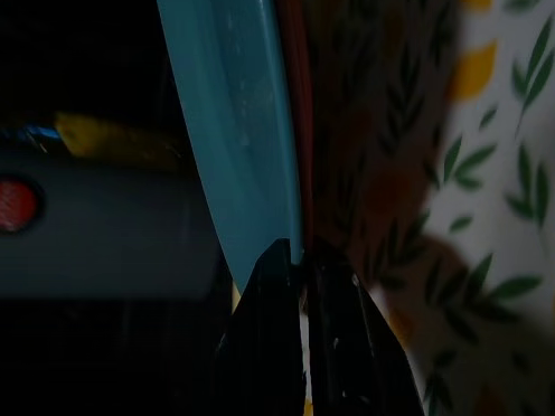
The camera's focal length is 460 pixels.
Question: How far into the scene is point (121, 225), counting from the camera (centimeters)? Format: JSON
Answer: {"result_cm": 34.3}

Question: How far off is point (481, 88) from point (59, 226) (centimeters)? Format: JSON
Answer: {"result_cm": 29.9}

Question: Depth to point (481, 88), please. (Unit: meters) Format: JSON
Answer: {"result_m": 0.117}

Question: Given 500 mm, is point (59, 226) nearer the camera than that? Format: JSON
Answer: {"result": true}

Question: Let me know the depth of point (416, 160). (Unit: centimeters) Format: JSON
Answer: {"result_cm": 13.9}

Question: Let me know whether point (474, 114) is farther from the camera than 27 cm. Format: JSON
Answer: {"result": false}

